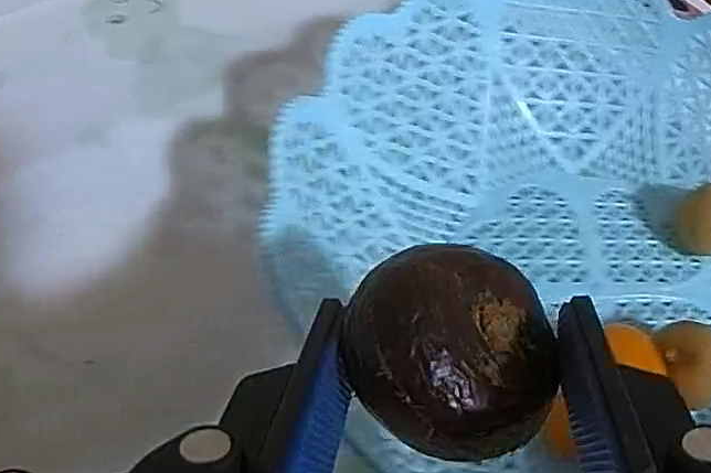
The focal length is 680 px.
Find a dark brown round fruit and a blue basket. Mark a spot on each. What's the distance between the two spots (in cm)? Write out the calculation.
Dark brown round fruit: at (447, 339), depth ~ 10.0 cm
Blue basket: at (539, 119), depth ~ 25.9 cm
Offset across the image ~ 5.1 cm
Depth offset = 25.9 - 10.0 = 15.9 cm
Straight-line distance = sqrt(offset across the image**2 + depth offset**2) = sqrt(5.1**2 + 15.9**2) = 16.7 cm
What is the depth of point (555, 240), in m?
0.23
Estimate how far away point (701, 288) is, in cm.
23.2
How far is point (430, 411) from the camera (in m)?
0.10
